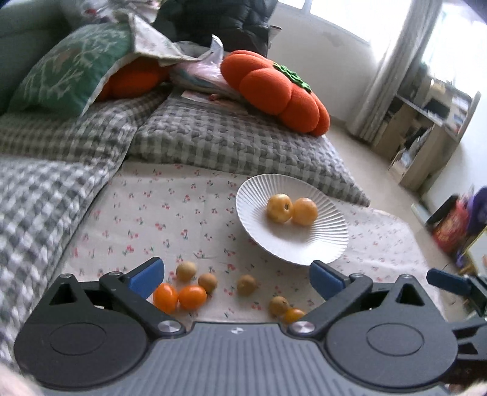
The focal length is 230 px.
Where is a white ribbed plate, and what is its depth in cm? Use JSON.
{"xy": [323, 241], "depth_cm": 37.9}
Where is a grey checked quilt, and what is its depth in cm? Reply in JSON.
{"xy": [186, 131], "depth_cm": 45.1}
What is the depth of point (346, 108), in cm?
216.4
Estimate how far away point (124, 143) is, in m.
0.39
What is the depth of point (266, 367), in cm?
4.5
